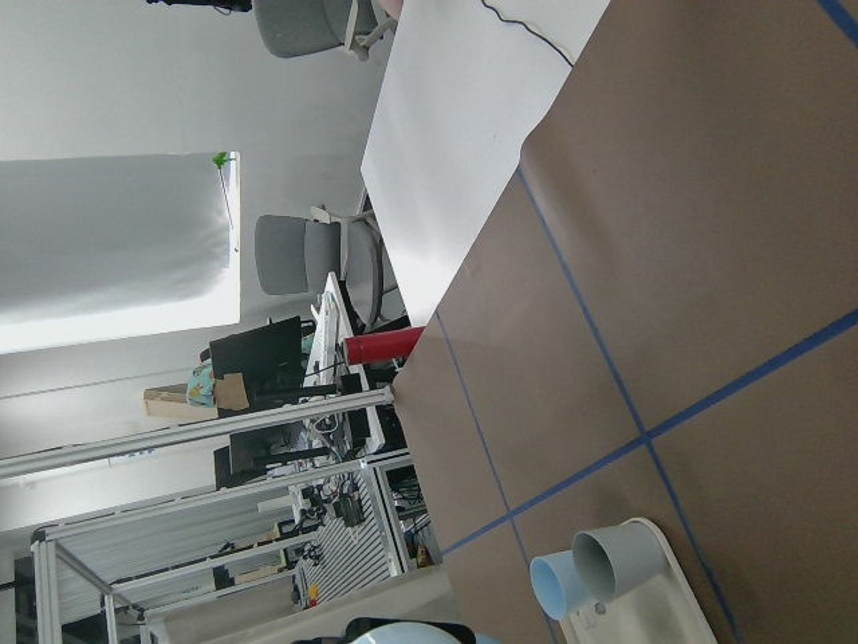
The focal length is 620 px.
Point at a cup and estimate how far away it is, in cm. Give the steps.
Pixel: (618, 557)
Opposite edges: (578, 575), (655, 536)
Size in the image = sqrt((655 - 578)^2 + (575 - 536)^2) = 86 px
Real size ≈ 9.6 cm
Depth = focal length * real size / size in the image = 620 * 9.6 / 86 = 69.2 cm
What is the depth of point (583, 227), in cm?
74.1
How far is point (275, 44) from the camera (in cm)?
219.8
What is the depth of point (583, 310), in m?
0.765
